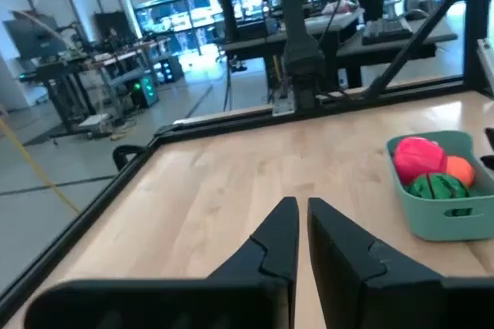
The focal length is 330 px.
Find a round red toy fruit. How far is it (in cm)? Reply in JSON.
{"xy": [419, 154], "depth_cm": 35.6}
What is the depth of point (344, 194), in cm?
43.9
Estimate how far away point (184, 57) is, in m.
4.806
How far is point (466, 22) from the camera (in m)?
0.663
